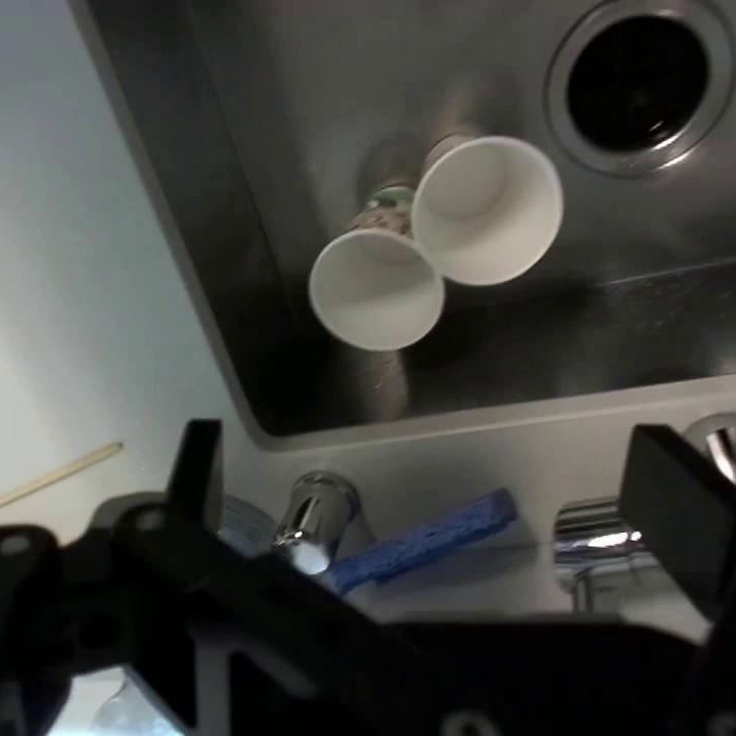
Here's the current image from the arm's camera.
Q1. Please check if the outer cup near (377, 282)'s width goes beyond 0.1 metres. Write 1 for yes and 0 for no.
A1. 0

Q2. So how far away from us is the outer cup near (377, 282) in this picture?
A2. Close to 51.6 centimetres.

